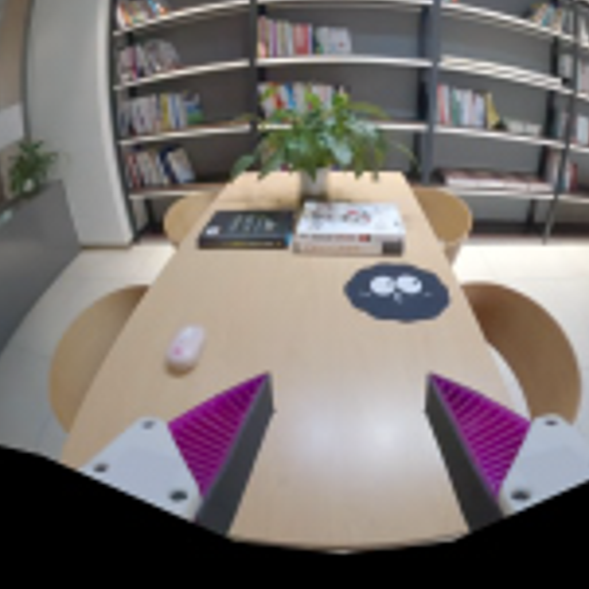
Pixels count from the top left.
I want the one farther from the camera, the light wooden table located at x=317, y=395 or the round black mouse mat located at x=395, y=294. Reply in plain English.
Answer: the round black mouse mat
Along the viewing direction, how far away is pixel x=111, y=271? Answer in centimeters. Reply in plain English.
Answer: About 234.7 centimeters from the camera.
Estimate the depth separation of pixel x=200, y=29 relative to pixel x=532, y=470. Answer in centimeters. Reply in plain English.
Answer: My estimate is 174.4 centimeters.
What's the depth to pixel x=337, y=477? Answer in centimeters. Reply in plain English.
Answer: It's about 39.5 centimeters away.
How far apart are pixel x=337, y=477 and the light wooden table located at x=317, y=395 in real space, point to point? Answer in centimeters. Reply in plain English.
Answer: Roughly 14.1 centimeters in a straight line.
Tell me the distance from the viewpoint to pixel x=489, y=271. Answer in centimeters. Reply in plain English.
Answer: 199.9 centimeters, roughly.
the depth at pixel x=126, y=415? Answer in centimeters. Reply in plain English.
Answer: Pixel x=126, y=415 sits about 47.8 centimeters away.
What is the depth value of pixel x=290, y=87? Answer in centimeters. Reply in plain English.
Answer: Approximately 192.3 centimeters.
